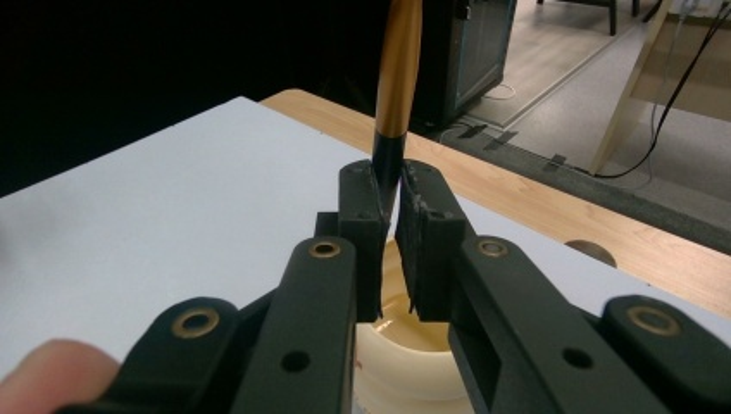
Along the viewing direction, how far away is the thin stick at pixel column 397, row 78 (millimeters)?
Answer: 86
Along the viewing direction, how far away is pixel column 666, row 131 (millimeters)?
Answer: 1670
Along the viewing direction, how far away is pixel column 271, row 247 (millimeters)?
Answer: 362
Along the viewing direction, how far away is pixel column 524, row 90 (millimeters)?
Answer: 2049
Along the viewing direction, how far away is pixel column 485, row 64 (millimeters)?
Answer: 1869
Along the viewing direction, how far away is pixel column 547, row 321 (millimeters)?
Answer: 56
